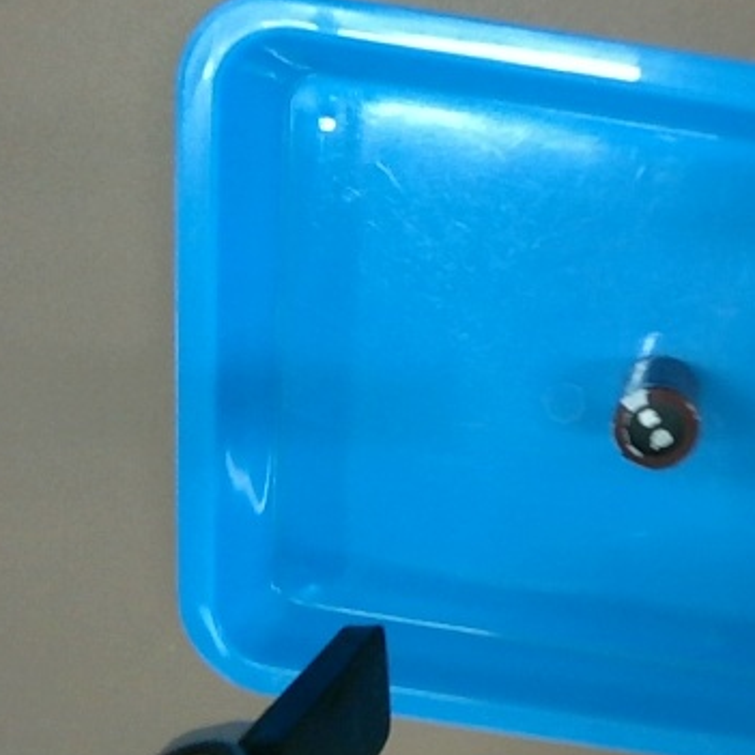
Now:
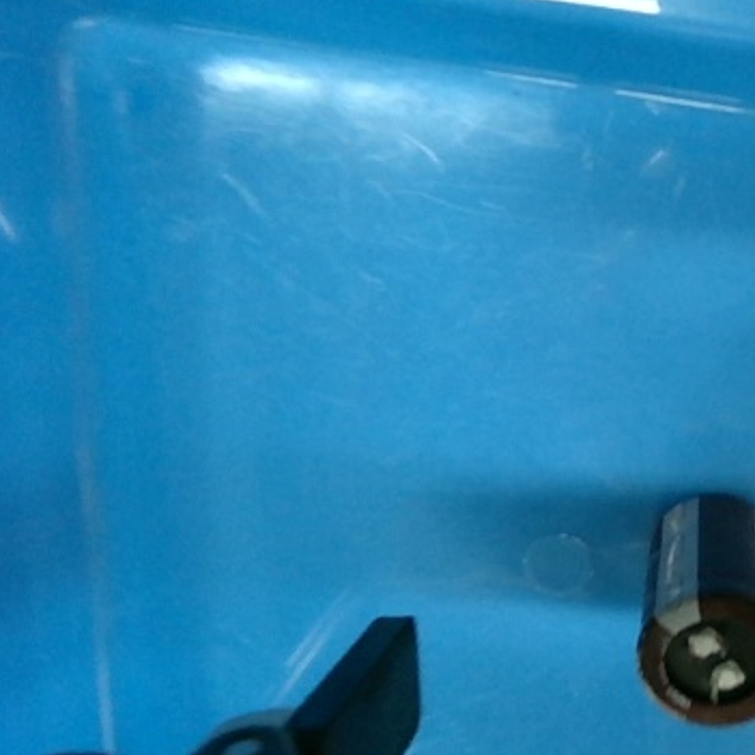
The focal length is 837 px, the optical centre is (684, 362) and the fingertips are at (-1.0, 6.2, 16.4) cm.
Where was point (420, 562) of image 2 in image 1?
[481, 399]
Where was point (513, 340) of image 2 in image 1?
[542, 262]
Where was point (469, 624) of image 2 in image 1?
[508, 436]
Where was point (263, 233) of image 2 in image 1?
[398, 197]
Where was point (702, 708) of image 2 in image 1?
[647, 456]
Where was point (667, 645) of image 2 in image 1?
[628, 418]
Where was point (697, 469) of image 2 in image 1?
[652, 341]
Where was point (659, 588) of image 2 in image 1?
[625, 394]
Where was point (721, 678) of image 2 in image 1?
[657, 438]
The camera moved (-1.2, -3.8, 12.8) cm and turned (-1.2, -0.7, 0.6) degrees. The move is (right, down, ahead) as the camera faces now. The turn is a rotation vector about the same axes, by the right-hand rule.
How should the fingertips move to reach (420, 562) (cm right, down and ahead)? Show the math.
Match in image 1: (481, 399)
Lens distortion: small
Without the rotation = (481, 399) rotated by (1.2, 0.7, -0.6) degrees = (492, 383)
Parallax in y = 383 - 562 = -179 px
Pixels from centre = 383 - 362 = 21 px
Depth = (focal length × move down - pixels from centre × move ahead) / parallax = (837 × (-3.8) - 21 × 12.8) / (-179) = (-3180.6 - 268.8) / (-179) = -3449.4 / (-179) = 19.3 cm
Right of the camera = (x - centre x) × depth / focal length = (420 - 684) × 19.3 / 837 = -6.1 cm
Down from the camera = (y - centre y) × depth / focal length = (562 - 362) × 19.3 / 837 = 4.6 cm
Offset = (right, down, depth) - fingertips = (-6.1, 4.6, 19.3) - (-1.0, 6.2, 16.4) = (-5.1, -1.6, 2.9) cm
Between the fingers? no
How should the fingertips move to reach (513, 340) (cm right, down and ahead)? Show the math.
Match in image 1: (542, 262)
Lens distortion: small
Without the rotation = (542, 262) rotated by (1.2, 0.7, -0.6) degrees = (551, 246)
Parallax in y = 246 - 340 = -94 px
Pixels from centre = 246 - 362 = -116 px
Depth = (focal length × move down - pixels from centre × move ahead) / parallax = (837 × (-3.8) - (-116) × 12.8) / (-94) = (-3180.6 - (-1484.8)) / (-94) = -1695.8 / (-94) = 18.0 cm
Right of the camera = (x - centre x) × depth / focal length = (513 - 684) × 18.0 / 837 = -3.7 cm
Down from the camera = (y - centre y) × depth / focal length = (340 - 362) × 18.0 / 837 = -0.5 cm
Offset = (right, down, depth) - fingertips = (-3.7, -0.5, 18.0) - (-1.0, 6.2, 16.4) = (-2.7, -6.7, 1.6) cm
Between the fingers? no
